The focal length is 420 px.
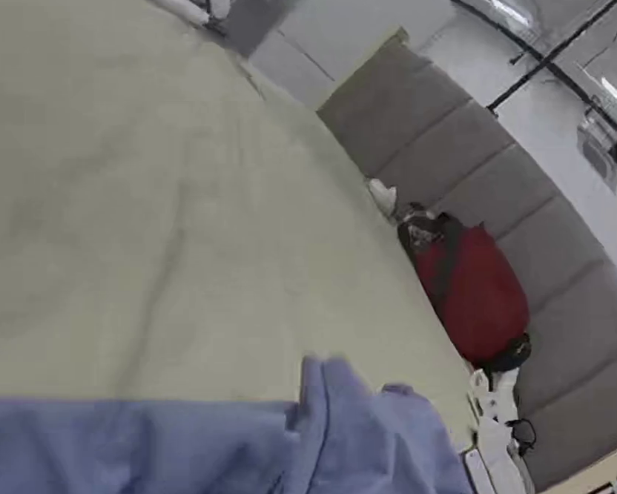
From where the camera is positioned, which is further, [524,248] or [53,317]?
[524,248]

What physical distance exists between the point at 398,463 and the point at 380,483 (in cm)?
1.6

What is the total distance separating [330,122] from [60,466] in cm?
120.6

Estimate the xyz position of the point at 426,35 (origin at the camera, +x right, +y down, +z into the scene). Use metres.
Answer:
(1.050, -1.764, 3.277)

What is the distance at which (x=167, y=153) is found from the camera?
0.995 feet

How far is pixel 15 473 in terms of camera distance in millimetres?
79

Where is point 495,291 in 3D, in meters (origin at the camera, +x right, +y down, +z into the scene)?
(0.337, 0.064, 0.724)

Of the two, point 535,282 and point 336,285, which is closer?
point 336,285

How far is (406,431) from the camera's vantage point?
18.0 centimetres

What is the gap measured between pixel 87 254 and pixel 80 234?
0.042 feet

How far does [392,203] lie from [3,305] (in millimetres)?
874

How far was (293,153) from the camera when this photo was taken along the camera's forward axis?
63.8cm

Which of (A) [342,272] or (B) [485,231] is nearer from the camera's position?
(A) [342,272]

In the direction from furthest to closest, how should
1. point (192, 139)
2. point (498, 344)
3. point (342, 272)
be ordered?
point (498, 344), point (342, 272), point (192, 139)

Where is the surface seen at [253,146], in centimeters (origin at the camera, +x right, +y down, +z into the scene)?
(-6.0, -11.9, 49.2)

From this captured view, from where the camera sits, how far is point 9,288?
0.410ft

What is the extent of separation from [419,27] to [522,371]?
3.216 meters

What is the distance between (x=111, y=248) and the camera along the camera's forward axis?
0.607 ft

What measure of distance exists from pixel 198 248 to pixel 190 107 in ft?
0.780

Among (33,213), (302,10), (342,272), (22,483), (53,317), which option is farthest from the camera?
(302,10)

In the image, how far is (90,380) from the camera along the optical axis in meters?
0.129

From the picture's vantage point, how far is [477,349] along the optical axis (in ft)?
2.326

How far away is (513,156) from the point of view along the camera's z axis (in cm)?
90.0
